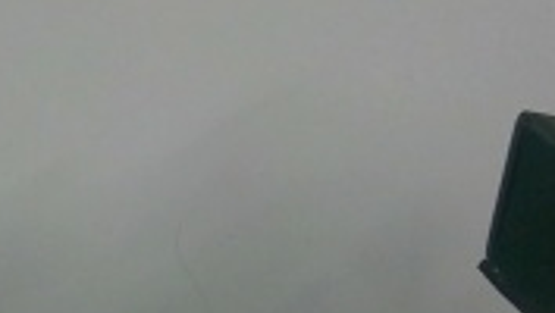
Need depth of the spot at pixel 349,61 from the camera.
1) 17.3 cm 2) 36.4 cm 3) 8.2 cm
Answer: 1) 17.3 cm
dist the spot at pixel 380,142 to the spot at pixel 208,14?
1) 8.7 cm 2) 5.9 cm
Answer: 2) 5.9 cm
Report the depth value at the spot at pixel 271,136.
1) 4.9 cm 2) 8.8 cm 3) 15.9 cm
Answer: 3) 15.9 cm
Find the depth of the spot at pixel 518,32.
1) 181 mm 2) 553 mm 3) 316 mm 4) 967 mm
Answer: 1) 181 mm
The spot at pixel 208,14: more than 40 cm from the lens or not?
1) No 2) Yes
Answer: 1) No
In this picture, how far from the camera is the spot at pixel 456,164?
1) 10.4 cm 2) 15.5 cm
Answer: 2) 15.5 cm
